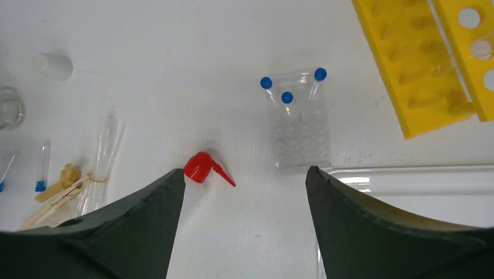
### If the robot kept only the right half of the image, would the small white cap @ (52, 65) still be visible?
no

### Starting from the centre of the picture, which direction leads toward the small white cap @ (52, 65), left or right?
left

